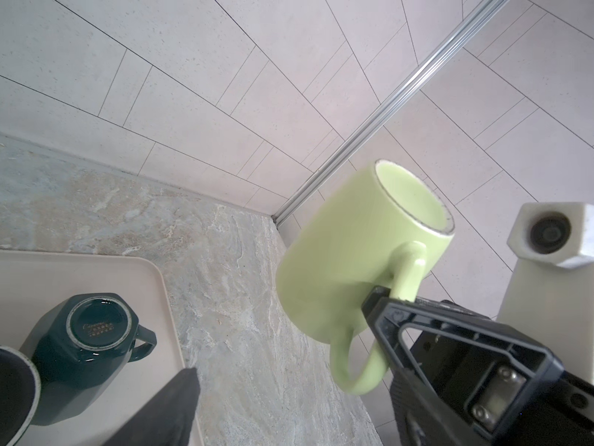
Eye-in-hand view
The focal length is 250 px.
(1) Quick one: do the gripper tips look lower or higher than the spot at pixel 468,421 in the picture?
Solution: higher
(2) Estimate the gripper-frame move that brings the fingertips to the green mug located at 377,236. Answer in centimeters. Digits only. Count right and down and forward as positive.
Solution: 3.9, -3.2, 4.5
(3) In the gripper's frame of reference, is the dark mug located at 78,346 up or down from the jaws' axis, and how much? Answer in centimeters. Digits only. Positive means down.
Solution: 6.9
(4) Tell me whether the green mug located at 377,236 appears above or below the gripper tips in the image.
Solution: above
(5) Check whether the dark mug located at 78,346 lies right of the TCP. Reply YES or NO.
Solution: NO
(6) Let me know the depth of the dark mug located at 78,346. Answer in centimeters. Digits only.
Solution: 19.0
